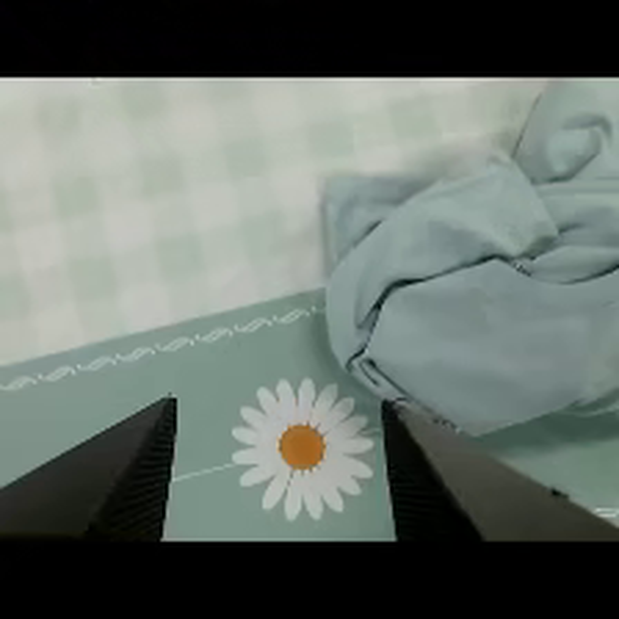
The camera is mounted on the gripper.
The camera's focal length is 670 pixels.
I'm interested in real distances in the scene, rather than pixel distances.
**Question:** What's the as-the-crow-flies distance from the spot at pixel [526, 462] to the spot at pixel [225, 139]?
**Answer:** Roughly 38.8 cm.

**Question:** How far from the spot at pixel [545, 479] is the spot at pixel [283, 496]?
**Answer:** Straight line: 22.2 cm.

**Question:** At what distance from the camera does the spot at pixel [111, 344] appear?
**Answer:** I'd say 57.2 cm.

